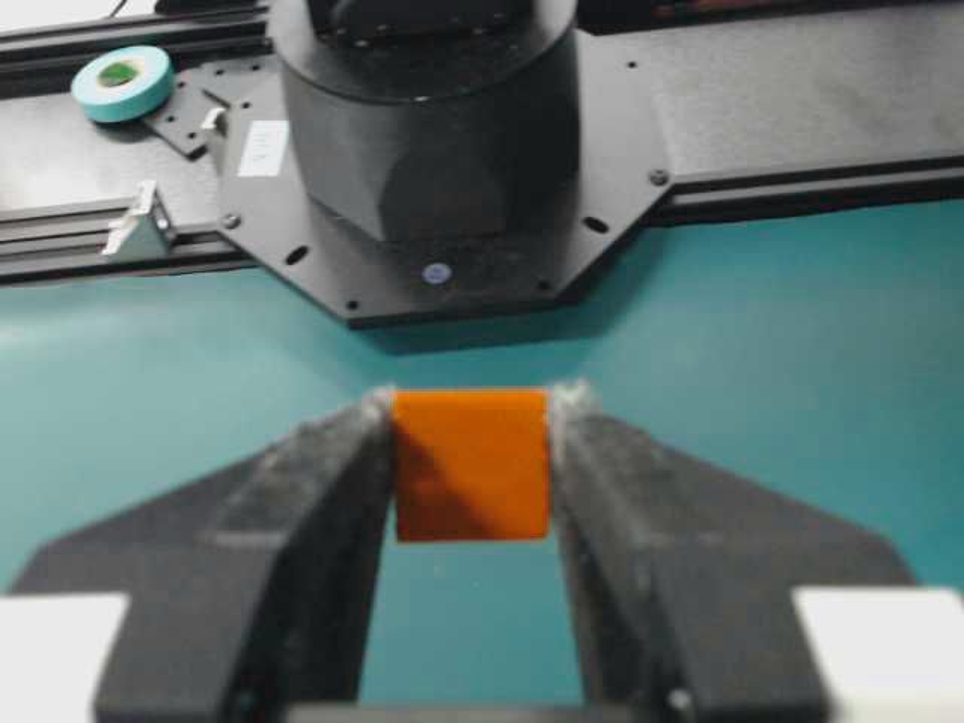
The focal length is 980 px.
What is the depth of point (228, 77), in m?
0.549
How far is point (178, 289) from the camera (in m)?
0.456
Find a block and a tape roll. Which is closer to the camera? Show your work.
Block: at (470, 463), depth: about 15.6 cm
Tape roll: at (122, 79), depth: about 54.5 cm
Depths: 15.6 < 54.5
Answer: block
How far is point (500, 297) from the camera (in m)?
0.406
